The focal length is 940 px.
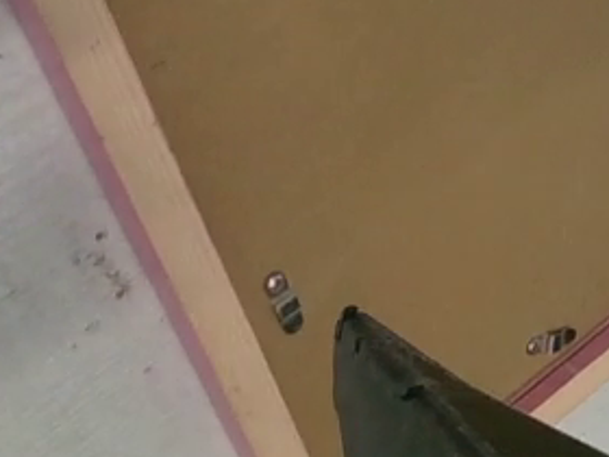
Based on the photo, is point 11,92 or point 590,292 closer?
point 11,92

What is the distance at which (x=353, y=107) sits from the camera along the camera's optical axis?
276mm

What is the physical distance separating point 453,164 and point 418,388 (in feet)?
0.676

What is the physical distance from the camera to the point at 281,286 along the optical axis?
28.2cm

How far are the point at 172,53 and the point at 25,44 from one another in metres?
0.037

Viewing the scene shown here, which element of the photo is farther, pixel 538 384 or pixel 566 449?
pixel 538 384

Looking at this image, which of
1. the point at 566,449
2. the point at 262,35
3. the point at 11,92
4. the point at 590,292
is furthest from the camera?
the point at 590,292

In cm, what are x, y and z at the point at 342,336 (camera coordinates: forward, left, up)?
(14.1, -0.5, -1.6)

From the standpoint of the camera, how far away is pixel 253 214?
0.267m

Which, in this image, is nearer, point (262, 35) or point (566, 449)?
point (566, 449)

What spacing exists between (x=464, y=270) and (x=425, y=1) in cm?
9.6

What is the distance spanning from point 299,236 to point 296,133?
0.104 feet

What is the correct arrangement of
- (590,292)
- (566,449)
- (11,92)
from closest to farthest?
(566,449) → (11,92) → (590,292)

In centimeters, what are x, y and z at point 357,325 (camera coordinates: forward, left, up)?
(13.9, -0.7, -1.4)

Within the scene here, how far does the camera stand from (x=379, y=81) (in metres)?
0.278

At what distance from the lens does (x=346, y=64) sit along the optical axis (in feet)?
0.882

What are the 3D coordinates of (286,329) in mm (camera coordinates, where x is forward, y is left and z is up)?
(289, 7, -31)

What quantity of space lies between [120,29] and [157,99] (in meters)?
0.021

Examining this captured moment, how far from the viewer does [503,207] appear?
331mm

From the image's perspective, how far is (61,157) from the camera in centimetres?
23.5

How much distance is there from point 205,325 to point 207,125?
56 millimetres

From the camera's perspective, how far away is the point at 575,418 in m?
0.415

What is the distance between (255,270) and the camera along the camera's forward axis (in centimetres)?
27.5
